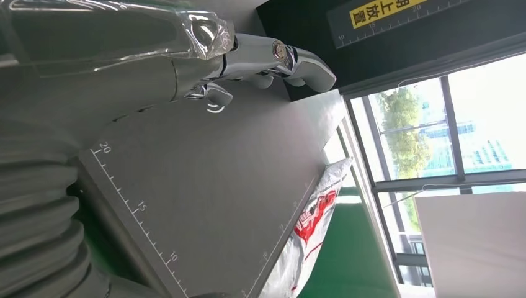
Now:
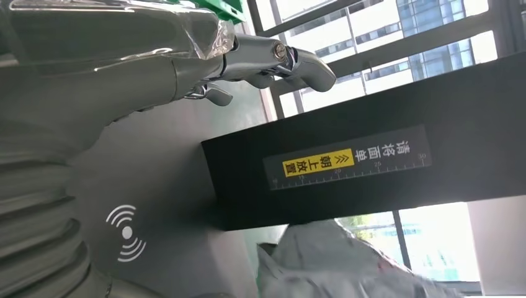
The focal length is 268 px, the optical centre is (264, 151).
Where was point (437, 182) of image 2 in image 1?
out of view
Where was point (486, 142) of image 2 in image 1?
out of view
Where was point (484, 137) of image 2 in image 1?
out of view
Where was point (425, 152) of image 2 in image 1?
out of view
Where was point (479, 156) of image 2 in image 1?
out of view
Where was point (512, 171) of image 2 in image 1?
out of view
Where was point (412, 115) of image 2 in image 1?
out of view
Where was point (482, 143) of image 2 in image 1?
out of view
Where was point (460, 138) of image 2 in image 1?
out of view
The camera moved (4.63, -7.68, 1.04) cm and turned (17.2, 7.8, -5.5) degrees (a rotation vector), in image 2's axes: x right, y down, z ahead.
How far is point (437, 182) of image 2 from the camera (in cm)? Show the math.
Match in image 1: out of view, so can't triangulate
Depth by eye: about 32.2 cm
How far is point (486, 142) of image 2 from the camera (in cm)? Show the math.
Match in image 1: out of view, so can't triangulate
Depth by eye: about 29.9 cm
